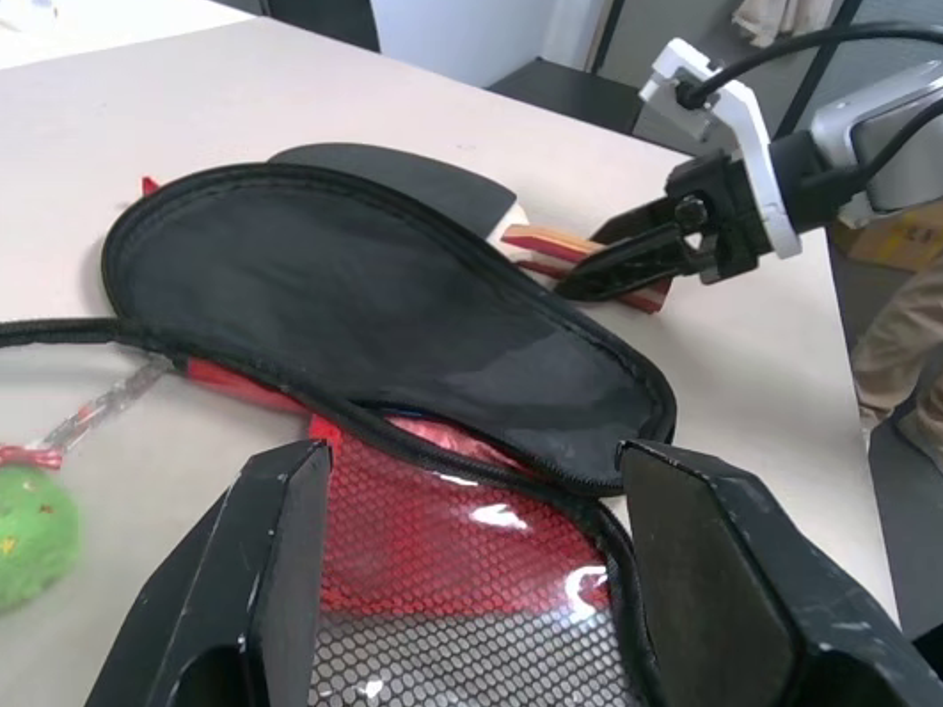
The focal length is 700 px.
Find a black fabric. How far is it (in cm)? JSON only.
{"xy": [315, 270], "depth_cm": 34.7}
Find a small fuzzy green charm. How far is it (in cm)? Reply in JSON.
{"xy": [15, 546], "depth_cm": 19.2}
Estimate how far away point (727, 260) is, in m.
0.344
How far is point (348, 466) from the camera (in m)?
0.244
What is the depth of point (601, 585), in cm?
23.5
